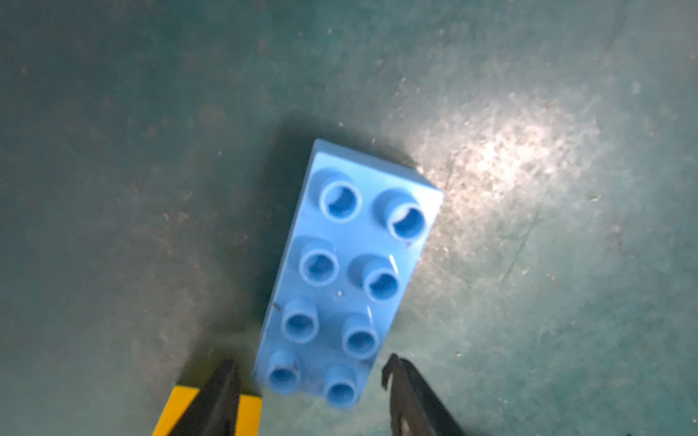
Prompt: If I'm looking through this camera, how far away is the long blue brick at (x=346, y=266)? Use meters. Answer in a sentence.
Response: The distance between the lens and the long blue brick at (x=346, y=266) is 0.082 m.

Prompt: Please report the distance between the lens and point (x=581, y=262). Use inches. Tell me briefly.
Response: Point (x=581, y=262) has a depth from the camera of 4.2 in.

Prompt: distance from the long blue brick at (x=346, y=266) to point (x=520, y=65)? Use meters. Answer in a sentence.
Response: The segment joining the long blue brick at (x=346, y=266) and point (x=520, y=65) has a length of 0.065 m.

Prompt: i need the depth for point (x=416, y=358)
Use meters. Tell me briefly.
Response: From the lens, point (x=416, y=358) is about 0.114 m away.

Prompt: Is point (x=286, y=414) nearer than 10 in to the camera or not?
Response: yep

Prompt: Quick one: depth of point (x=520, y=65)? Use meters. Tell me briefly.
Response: The distance from the camera to point (x=520, y=65) is 0.086 m.

